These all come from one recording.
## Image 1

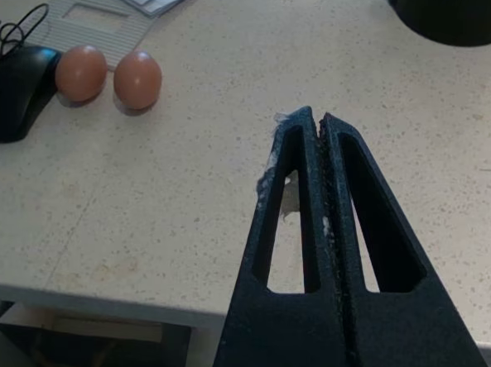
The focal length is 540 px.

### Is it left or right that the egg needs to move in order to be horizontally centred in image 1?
Right.

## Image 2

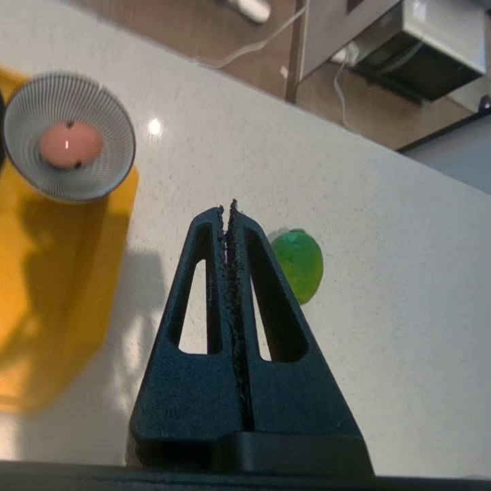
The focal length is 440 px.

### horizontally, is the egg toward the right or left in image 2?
Left.

